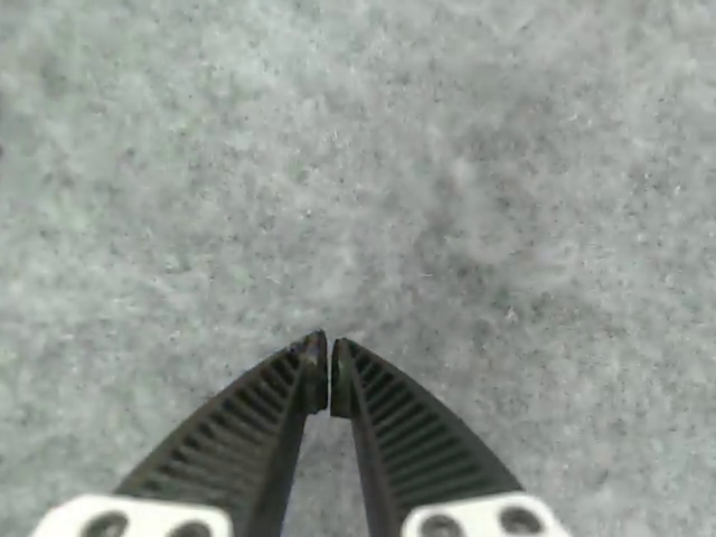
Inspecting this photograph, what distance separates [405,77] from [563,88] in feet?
0.179

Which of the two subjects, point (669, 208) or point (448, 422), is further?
point (669, 208)

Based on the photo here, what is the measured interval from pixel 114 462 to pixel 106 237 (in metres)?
0.056

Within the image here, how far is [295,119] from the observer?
0.145 m

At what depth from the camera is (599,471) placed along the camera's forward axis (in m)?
0.157

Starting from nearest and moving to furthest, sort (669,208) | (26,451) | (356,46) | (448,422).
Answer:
(448,422) < (26,451) < (356,46) < (669,208)

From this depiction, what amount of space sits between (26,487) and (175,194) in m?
0.079

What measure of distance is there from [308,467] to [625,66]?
0.542 feet

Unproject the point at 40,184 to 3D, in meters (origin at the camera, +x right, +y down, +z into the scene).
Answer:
(-0.078, -0.020, 0.129)

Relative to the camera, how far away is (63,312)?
127 mm

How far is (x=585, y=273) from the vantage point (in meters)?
0.162

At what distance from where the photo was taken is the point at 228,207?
0.138 meters

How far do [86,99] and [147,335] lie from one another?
0.064 meters

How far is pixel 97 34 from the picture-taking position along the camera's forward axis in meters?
0.135

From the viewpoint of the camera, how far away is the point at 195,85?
140mm

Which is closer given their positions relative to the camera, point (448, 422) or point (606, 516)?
point (448, 422)

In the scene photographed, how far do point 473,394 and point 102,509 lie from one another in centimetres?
10.5

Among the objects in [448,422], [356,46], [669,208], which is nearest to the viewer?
[448,422]

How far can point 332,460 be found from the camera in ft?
0.446

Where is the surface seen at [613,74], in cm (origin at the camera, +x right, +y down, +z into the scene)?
(8.8, -6.4, 17.3)

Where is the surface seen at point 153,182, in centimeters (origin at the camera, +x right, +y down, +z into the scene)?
(-5.2, -2.1, 13.5)

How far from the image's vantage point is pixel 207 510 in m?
0.073
